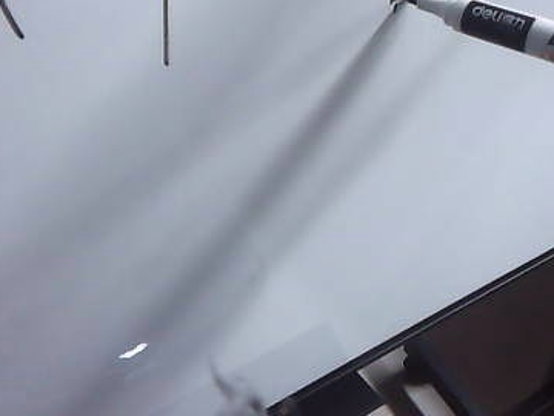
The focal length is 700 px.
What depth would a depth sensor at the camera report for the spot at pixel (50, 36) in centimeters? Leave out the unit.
22.3
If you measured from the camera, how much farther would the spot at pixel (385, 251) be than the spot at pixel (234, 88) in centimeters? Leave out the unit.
14.3
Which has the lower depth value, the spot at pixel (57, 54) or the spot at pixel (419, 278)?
spot at pixel (57, 54)
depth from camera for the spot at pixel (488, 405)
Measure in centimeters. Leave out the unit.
120.4
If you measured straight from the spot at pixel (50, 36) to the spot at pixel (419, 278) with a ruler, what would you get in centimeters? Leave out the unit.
30.9
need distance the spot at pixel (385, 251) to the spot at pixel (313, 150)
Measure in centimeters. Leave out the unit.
11.9
